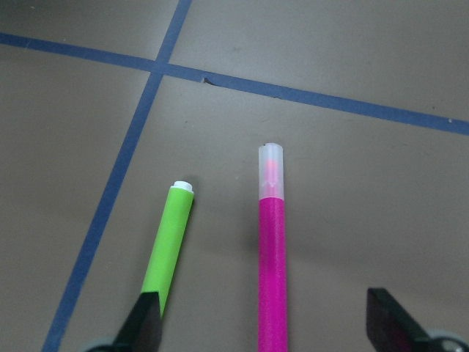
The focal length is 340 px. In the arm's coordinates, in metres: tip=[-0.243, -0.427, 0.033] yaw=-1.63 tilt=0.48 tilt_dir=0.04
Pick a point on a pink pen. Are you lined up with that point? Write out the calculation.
Pink pen: at (272, 337)
Where the gripper would land: (260, 299)
Offset right in the image ≈ 0.005 m
Offset up in the image ≈ -0.019 m
Image right, in the arm's axes = (cos(yaw), sin(yaw)) = (cos(-1.63), sin(-1.63)) = (-0.059, -0.998)
Image up, in the arm's axes = (-sin(yaw), cos(yaw)) = (0.998, -0.059)
Move = offset right × image right + offset up × image up = 0.005 × (-0.059, -0.998) + (-0.019) × (0.998, -0.059) = (-0.019, -0.004) m
New position = tip + move = (-0.243, -0.427) + (-0.019, -0.004) = (-0.262, -0.431) m
Length of the move = √((-0.019)² + (-0.004)²) = 0.019 m
Lined up (within 0.02 m)? 0.019 < 0.02, so yes
